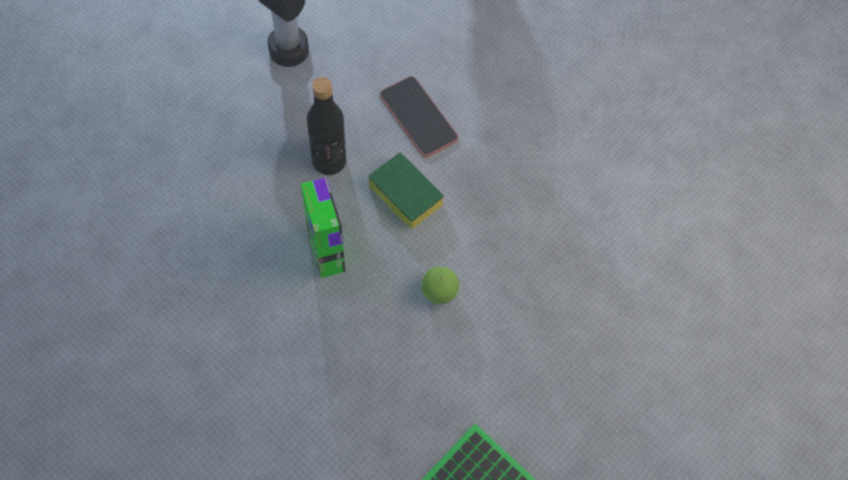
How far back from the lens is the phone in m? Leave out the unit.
1.7
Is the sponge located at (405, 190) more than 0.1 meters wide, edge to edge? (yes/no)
no
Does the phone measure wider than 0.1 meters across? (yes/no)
no
